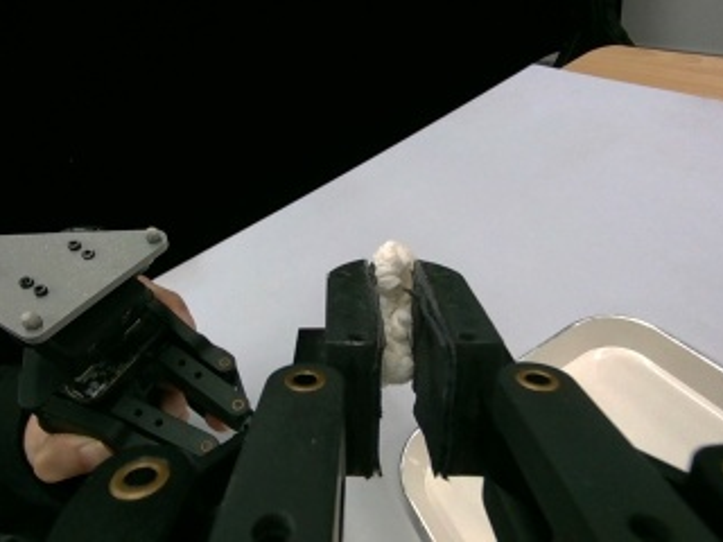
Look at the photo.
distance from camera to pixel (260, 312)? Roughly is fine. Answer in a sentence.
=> It's 41 centimeters away.
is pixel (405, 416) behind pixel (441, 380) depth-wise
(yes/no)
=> yes
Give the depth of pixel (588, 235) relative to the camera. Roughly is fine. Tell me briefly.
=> Looks like 34 centimeters.
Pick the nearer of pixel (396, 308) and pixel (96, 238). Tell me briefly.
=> Closer: pixel (396, 308)
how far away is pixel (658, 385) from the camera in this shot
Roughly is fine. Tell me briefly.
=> Maybe 24 centimeters.
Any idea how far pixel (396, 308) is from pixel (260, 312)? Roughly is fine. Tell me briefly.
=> Roughly 31 centimeters in a straight line.
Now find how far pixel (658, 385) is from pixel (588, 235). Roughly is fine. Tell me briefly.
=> roughly 12 centimeters
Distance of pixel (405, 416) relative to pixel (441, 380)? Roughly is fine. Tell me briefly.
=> Around 21 centimeters, point to point.
